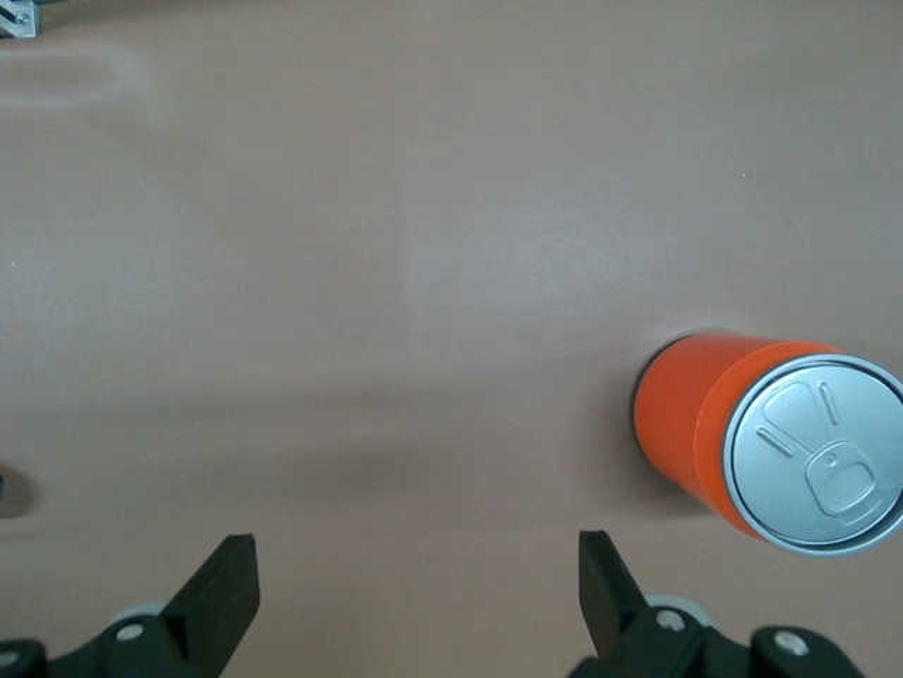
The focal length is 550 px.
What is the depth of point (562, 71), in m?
0.612
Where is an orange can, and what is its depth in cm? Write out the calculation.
Position in the image: (776, 430)
Endpoints: (761, 537), (780, 341)
Span in pixels = √((780 - 761)² + (537 - 341)²) = 197 px
Actual span ≈ 16.3 cm
Depth = focal length × actual span / span in pixels = 550 × 16.3 / 197 = 45.5 cm
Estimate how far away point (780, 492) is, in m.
0.438
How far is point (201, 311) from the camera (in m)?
0.635
